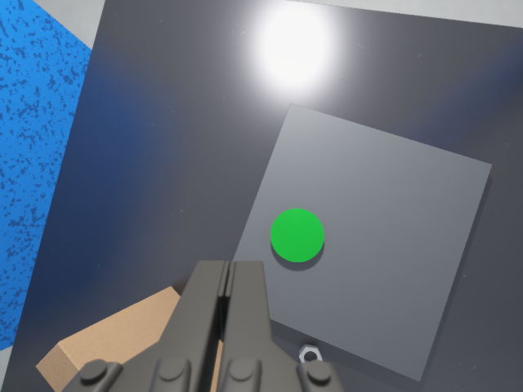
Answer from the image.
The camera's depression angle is 81 degrees.
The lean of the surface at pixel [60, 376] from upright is 90 degrees.
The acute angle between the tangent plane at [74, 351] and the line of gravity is 0 degrees.
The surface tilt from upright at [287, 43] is 90 degrees.
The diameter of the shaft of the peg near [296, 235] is 5.1 centimeters.
